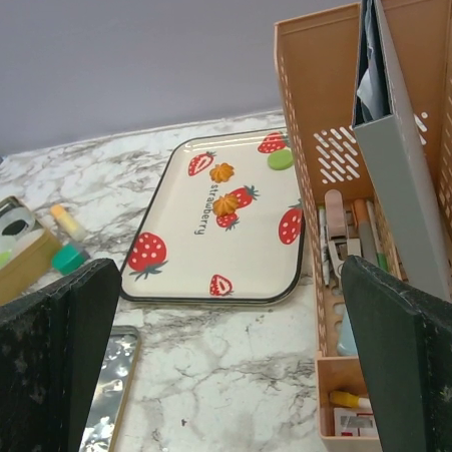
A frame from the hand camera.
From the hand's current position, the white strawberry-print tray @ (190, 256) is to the left.
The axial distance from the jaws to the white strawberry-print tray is 9.6 in.
